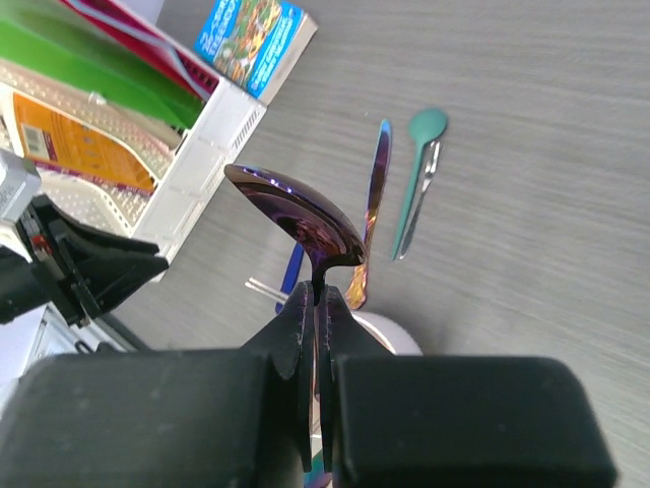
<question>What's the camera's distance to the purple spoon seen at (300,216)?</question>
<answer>12.1 centimetres</answer>
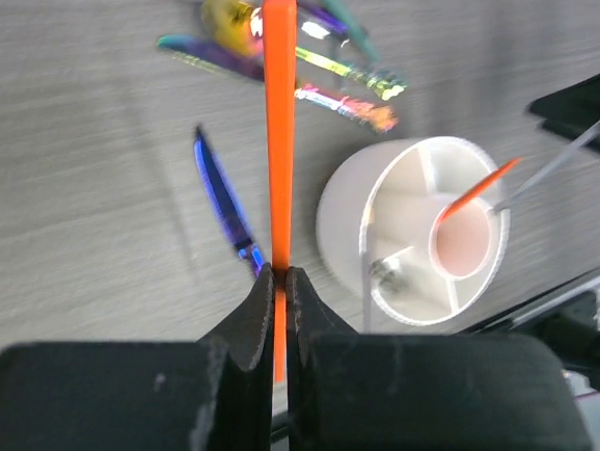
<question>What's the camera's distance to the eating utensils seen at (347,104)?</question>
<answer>37.5 centimetres</answer>
